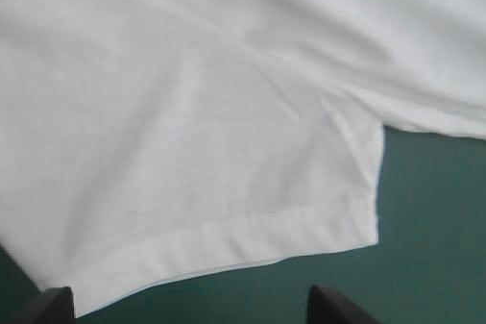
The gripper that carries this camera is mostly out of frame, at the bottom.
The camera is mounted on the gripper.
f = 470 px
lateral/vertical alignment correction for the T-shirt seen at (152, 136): 0.017 m left / 0.019 m up
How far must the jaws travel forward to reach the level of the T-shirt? 0.124 m
